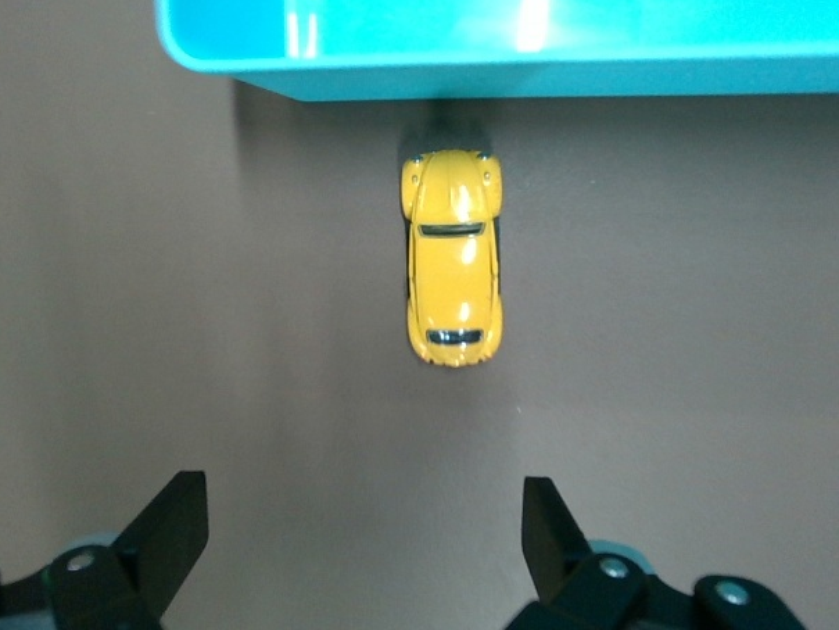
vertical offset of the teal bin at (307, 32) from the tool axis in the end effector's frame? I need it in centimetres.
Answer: The up/down move of the end effector in its own frame that lines it up with the teal bin at (307, 32) is 18.6 cm up.
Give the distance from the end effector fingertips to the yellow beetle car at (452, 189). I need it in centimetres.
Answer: The fingertips are 14.4 cm from the yellow beetle car at (452, 189).
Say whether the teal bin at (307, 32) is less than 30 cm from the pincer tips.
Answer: Yes
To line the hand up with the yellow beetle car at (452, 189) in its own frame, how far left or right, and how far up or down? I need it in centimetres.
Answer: The sideways and vertical offset from the gripper's axis to the yellow beetle car at (452, 189) is 3.4 cm right and 10.6 cm up.
